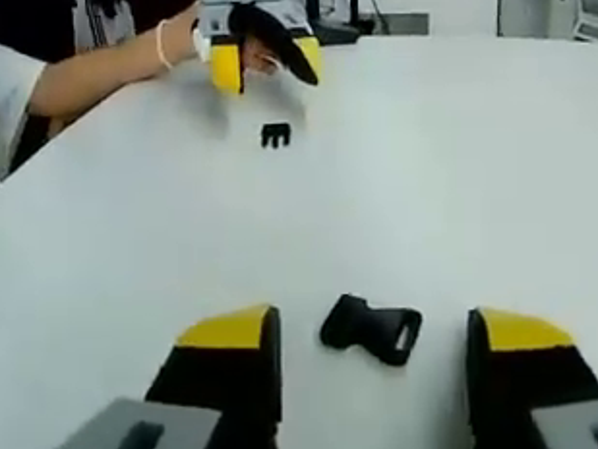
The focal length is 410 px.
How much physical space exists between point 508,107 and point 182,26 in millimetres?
342

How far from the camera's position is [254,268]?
0.167m

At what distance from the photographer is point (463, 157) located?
22.8 centimetres

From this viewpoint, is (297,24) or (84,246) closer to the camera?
(84,246)

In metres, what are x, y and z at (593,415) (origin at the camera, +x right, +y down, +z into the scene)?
(0.060, 0.047, 0.066)

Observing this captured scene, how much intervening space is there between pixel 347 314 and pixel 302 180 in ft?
0.344

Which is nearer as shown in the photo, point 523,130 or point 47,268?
point 47,268

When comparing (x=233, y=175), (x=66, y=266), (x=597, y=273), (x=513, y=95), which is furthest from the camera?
(x=513, y=95)

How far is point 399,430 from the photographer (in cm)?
10.3

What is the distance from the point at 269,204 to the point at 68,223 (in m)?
0.114

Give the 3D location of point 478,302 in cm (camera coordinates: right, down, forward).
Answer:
(6.3, 3.1, 13.6)

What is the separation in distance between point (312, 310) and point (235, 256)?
0.150 ft

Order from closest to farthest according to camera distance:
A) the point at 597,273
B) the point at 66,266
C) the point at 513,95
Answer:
the point at 597,273 → the point at 66,266 → the point at 513,95

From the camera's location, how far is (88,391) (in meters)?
0.119

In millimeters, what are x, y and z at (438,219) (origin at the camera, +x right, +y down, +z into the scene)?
(64, -1, 180)

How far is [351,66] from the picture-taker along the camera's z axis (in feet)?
1.392

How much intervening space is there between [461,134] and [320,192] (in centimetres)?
11.6

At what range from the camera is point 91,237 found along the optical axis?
0.625 ft

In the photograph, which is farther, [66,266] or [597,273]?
[66,266]

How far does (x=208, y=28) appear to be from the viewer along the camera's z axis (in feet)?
0.979

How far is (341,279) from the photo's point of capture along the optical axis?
0.514ft

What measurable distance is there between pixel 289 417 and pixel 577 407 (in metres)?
0.077

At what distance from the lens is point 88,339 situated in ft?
0.452
